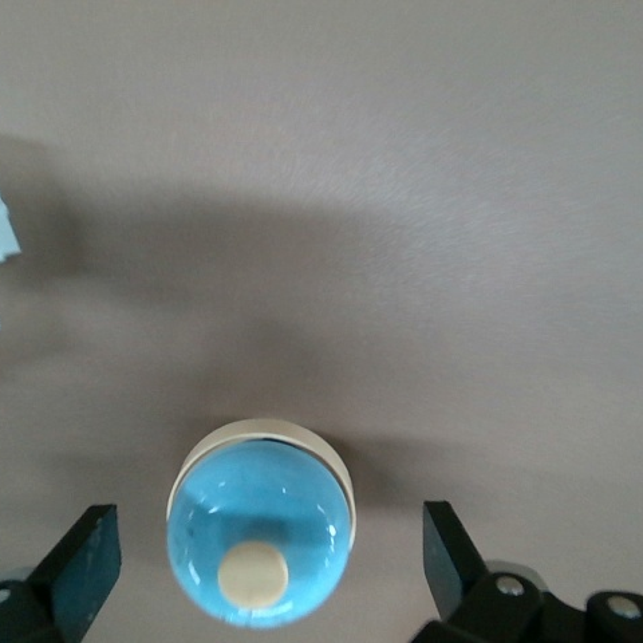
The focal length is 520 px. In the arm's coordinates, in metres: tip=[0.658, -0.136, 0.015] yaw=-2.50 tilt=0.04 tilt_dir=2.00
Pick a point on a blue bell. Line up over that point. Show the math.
Blue bell: pixel (260, 521)
Where the gripper would land: (270, 512)
Offset right in the picture ≈ -0.002 m
Offset up in the picture ≈ 0.008 m
Picture right, in the arm's axes = (cos(yaw), sin(yaw)) = (cos(-2.50), sin(-2.50)) = (-0.801, -0.598)
Picture up, in the arm's axes = (-sin(yaw), cos(yaw)) = (0.598, -0.801)
Move = offset right × picture right + offset up × picture up = -0.002 × (-0.801, -0.598) + 0.008 × (0.598, -0.801) = (0.006, -0.005) m
New position = tip + move = (0.658, -0.136) + (0.006, -0.005) = (0.664, -0.141) m
Distance to move = √(0.006² + (-0.005)²) = 0.008 m
Lined up to begin with (within 0.02 m)? 0.008 < 0.02, so yes
